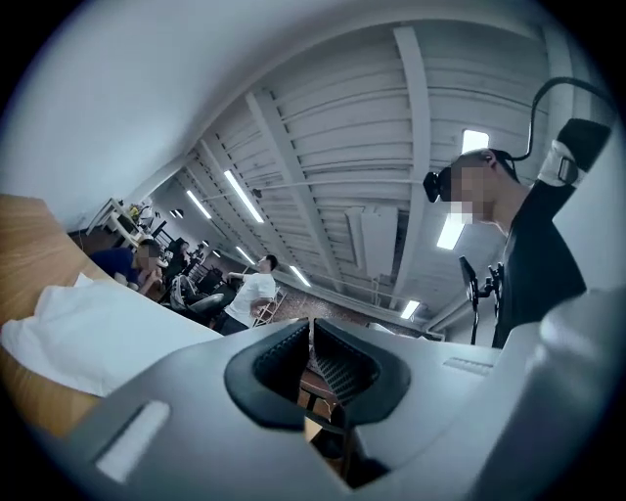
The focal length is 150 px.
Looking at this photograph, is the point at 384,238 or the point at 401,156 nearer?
the point at 401,156

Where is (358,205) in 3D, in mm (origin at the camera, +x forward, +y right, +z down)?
(2212, 745, -662)

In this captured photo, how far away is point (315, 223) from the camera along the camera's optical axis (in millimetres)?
2713

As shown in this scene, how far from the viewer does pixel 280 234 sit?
4271mm

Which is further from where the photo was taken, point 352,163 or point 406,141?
point 352,163

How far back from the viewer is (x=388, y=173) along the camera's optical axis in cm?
159.7

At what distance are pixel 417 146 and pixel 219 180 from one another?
4450 mm

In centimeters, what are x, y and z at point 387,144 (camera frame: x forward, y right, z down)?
(133.6, 85.5, -115.8)

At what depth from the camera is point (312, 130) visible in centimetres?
159.9

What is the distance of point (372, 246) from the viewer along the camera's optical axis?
2.26 m

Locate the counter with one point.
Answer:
(29, 245)

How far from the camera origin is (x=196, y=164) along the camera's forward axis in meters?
3.21

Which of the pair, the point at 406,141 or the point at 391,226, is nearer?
the point at 406,141

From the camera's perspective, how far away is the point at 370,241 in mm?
2194

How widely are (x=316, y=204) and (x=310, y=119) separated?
140.0 centimetres

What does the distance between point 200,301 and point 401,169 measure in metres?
2.72

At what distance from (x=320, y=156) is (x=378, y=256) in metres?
1.84

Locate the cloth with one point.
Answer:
[88, 339]

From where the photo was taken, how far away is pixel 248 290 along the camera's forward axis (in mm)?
1489
